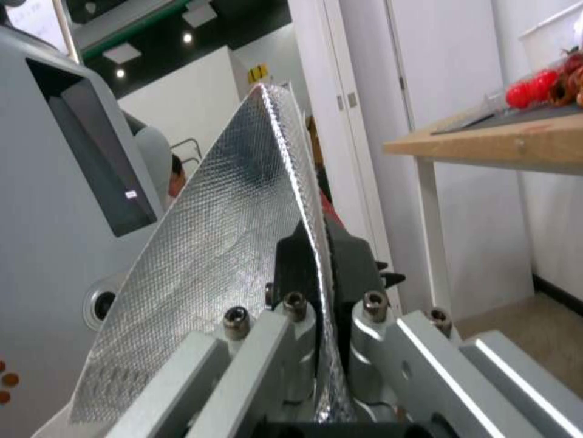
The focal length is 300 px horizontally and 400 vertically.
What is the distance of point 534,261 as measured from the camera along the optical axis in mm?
1336

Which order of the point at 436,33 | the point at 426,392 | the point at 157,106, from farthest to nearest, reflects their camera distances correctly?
the point at 157,106
the point at 436,33
the point at 426,392

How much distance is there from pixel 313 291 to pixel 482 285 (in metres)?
1.551

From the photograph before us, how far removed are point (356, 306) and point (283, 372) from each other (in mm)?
30

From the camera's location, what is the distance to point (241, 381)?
0.067 m

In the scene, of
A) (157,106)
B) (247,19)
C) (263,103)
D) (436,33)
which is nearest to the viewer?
(263,103)

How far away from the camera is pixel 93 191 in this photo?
0.276 metres

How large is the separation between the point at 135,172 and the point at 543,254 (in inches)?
62.66

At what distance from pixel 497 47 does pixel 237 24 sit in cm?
421.5

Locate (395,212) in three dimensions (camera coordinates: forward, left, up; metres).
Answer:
(1.354, -0.474, 0.033)

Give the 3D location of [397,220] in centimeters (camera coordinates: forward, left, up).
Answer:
(136.2, -48.5, 0.6)

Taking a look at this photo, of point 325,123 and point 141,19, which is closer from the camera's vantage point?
point 325,123

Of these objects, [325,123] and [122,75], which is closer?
[325,123]

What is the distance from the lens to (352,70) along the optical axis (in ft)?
4.051

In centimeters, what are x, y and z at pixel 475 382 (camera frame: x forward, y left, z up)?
(6.4, -4.0, -2.6)

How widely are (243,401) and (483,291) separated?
1.606 m

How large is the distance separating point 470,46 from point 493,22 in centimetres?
11.0

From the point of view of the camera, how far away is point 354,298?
0.329 feet

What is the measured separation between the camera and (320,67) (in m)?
1.160

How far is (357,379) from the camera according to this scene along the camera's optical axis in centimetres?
9.5

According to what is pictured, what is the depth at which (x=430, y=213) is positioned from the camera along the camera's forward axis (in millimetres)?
899

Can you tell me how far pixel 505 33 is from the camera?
3.866ft

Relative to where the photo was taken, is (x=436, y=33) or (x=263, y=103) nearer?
(x=263, y=103)
